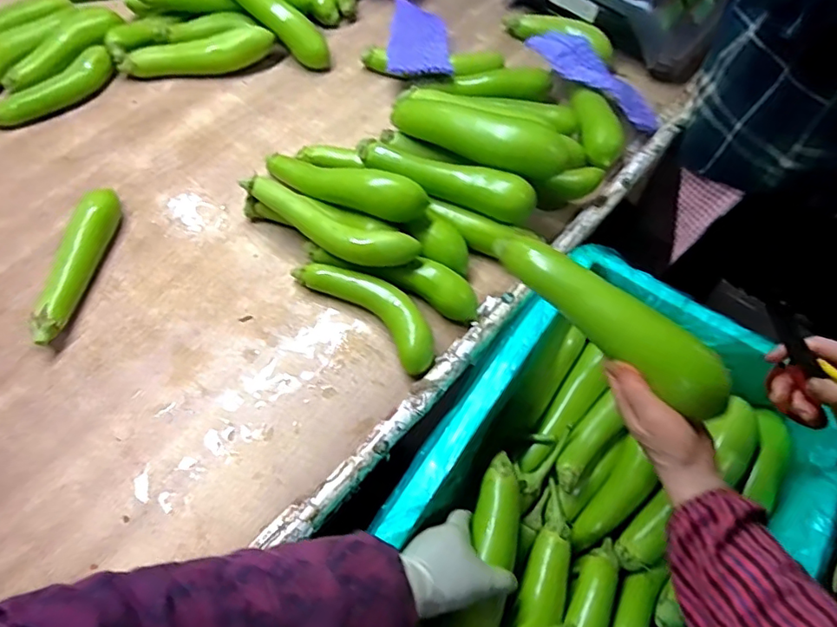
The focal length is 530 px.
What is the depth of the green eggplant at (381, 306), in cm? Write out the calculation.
Opposite edges: (304, 264), (429, 369)
Actual span ≈ 19.5 cm
Span in pixels = √((429 - 304)² + (369 - 264)²) = 163 px
Distance from the camera = focal length · actual span / span in pixels = 530 · 19.5 / 163 = 63.4 cm
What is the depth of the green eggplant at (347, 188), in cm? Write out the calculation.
Opposite edges: (266, 158), (427, 208)
Actual span ≈ 21.0 cm
Span in pixels = √((427 - 266)² + (208 - 158)²) = 169 px
Distance from the camera = focal length · actual span / span in pixels = 530 · 21.0 / 169 = 65.9 cm
